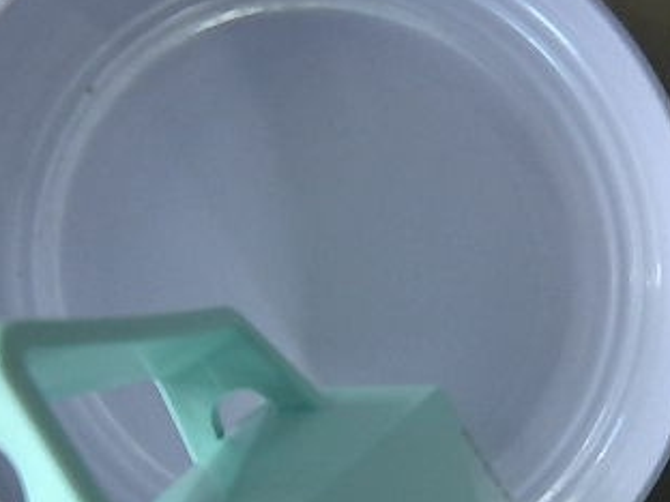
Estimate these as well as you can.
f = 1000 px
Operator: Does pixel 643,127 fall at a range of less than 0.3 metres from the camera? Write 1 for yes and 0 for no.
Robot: 1
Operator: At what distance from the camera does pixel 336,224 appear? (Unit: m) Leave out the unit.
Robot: 0.267
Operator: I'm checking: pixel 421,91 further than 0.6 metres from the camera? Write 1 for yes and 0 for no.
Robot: 0
